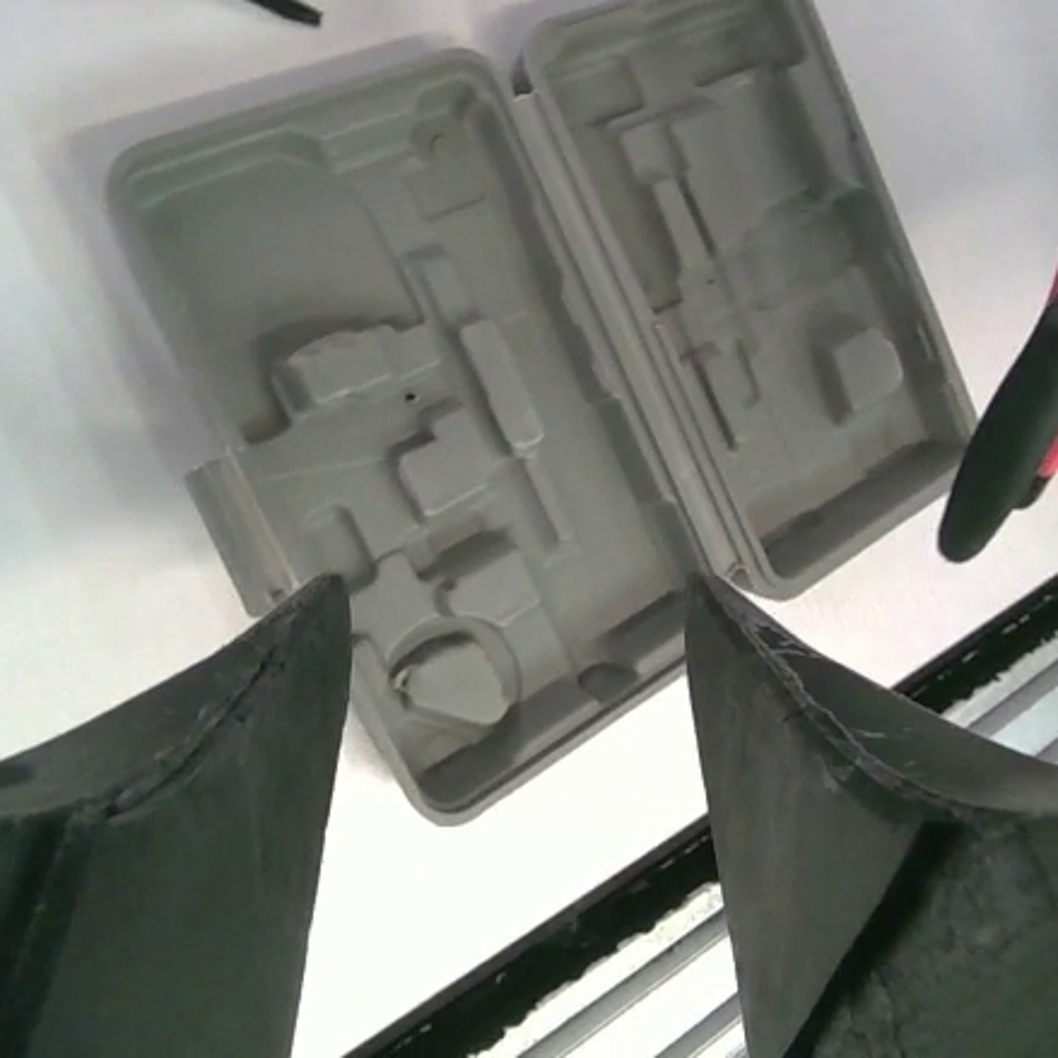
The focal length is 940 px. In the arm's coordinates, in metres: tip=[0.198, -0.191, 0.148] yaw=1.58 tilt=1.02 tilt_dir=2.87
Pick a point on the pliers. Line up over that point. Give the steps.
Pliers: pixel (1039, 413)
Where the gripper would land: (329, 584)
Gap right in the picture ≈ 0.150 m
Gap up in the picture ≈ 0.042 m
Picture right, in the arm's axes = (cos(yaw), sin(yaw)) = (cos(1.58), sin(1.58)) = (-0.009, 1.000)
Picture up, in the arm's axes = (-sin(yaw), cos(yaw)) = (-1.000, -0.009)
Move = gap right * picture right + gap up * picture up = 0.150 * (-0.009, 1.000) + 0.042 * (-1.000, -0.009) = (-0.043, 0.150) m
New position = tip + move = (0.198, -0.191) + (-0.043, 0.150) = (0.155, -0.041) m
Length of the move = sqrt((-0.043)^2 + 0.150^2) = 0.156 m
Lined up to begin with (within 0.02 m)? 0.156 >= 0.02, so no
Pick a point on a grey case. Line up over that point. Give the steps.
Grey case: pixel (567, 345)
Where the gripper would land: (329, 584)
Gap right in the picture ≈ 0.072 m
Gap up in the picture ≈ 0.074 m
Picture right, in the arm's axes = (cos(yaw), sin(yaw)) = (cos(1.58), sin(1.58)) = (-0.009, 1.000)
Picture up, in the arm's axes = (-sin(yaw), cos(yaw)) = (-1.000, -0.009)
Move = gap right * picture right + gap up * picture up = 0.072 * (-0.009, 1.000) + 0.074 * (-1.000, -0.009) = (-0.075, 0.071) m
New position = tip + move = (0.198, -0.191) + (-0.075, 0.071) = (0.123, -0.120) m
Length of the move = sqrt((-0.075)^2 + 0.071^2) = 0.103 m
Lined up to begin with (within 0.02 m)? 0.103 >= 0.02, so no
